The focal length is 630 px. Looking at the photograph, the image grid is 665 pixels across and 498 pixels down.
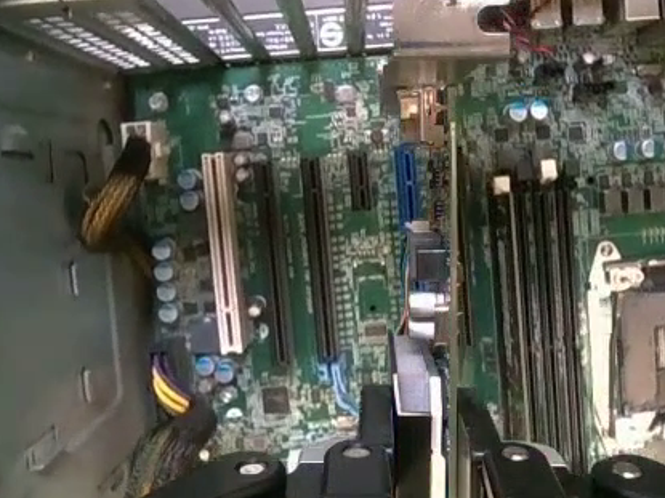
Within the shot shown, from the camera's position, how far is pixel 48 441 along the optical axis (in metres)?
0.21

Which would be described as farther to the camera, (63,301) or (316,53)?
(316,53)

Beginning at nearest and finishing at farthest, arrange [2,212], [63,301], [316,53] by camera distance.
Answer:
[2,212], [63,301], [316,53]

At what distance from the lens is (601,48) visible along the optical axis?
10.51 inches

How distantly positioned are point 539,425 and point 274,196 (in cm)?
15.6

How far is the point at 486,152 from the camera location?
275mm

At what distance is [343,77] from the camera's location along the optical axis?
27.5cm

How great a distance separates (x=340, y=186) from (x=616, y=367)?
0.490 feet

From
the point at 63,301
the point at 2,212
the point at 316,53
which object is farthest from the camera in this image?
the point at 316,53

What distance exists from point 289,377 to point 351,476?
191 mm

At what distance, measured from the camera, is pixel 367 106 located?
27.5 centimetres

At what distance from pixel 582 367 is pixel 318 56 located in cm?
18.3

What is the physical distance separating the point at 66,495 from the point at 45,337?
5.3cm

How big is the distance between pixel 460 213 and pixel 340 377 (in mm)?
90

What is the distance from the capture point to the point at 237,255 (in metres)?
0.28

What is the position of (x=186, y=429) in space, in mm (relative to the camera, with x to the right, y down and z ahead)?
(-50, 62, 225)

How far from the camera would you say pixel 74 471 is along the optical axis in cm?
22.2

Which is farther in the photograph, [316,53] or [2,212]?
[316,53]

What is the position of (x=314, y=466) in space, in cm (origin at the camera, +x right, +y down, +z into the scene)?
(-0.3, 3.7, 11.1)

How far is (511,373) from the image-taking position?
283 millimetres

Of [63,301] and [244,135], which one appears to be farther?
[244,135]

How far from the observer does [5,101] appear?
0.19 meters

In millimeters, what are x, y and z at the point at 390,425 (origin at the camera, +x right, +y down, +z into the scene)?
(12, 34, 125)
